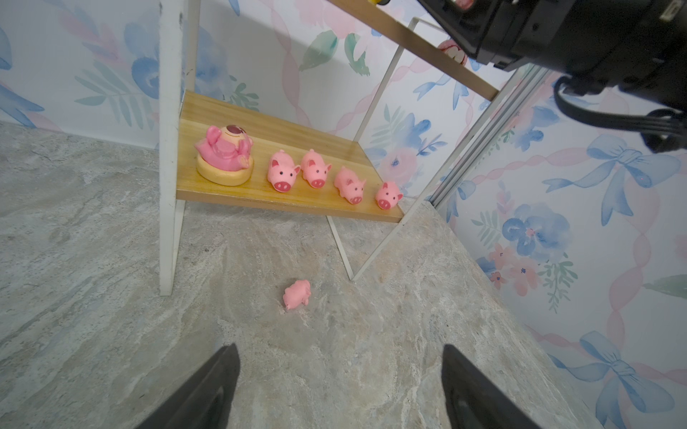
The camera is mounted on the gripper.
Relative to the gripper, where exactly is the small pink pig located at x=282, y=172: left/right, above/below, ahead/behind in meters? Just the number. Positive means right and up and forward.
[-0.059, 0.013, 0.187]
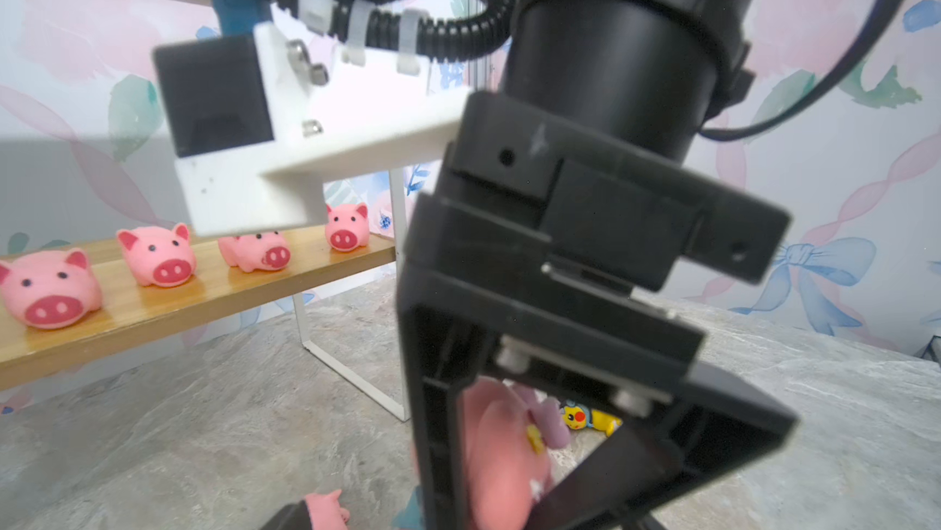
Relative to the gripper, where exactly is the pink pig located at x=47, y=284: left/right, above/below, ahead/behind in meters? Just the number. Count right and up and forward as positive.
[-0.189, 0.023, 0.091]
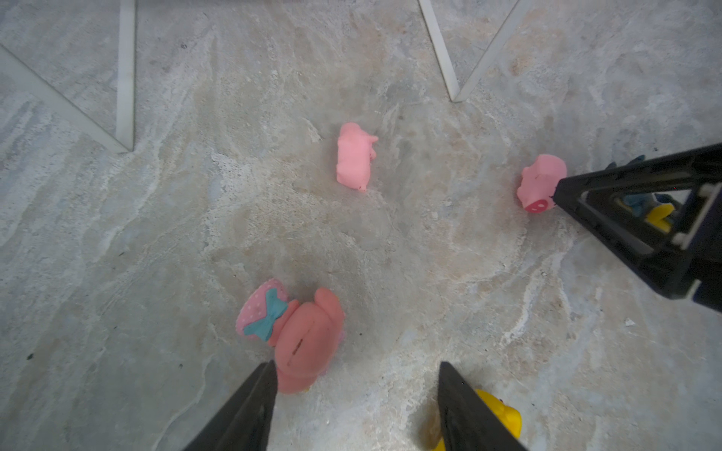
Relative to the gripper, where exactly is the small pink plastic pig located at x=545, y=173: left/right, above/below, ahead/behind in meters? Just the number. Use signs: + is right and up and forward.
[0.148, 0.036, 0.131]
